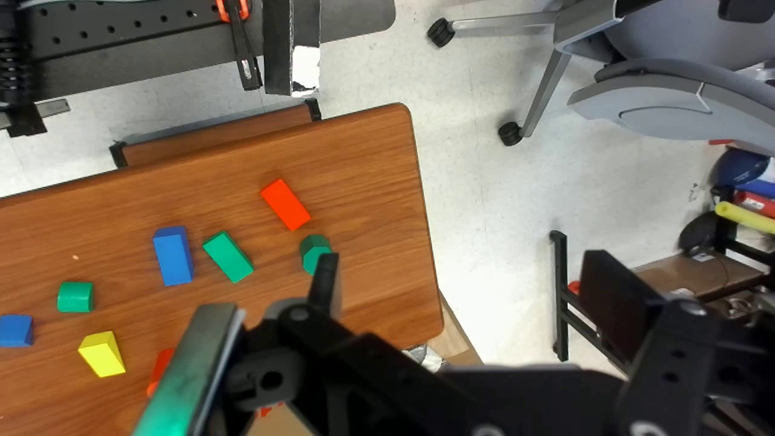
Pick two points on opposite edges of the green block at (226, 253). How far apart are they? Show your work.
True span ≈ 6.0 cm
Endpoints: (212, 237), (245, 276)
Span in the image = √((245 − 212)² + (276 − 237)²) = 51 px
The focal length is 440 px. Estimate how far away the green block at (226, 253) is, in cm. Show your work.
Distance = focal length × true span / span in the image = 440 × 6.0 / 51 = 51.8 cm
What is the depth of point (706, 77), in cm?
68.4
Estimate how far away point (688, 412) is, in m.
0.075
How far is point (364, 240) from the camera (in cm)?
57.5
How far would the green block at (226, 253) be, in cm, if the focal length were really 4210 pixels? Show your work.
Distance = focal length × true span / span in the image = 4210 × 6.0 / 51 = 495.3 cm
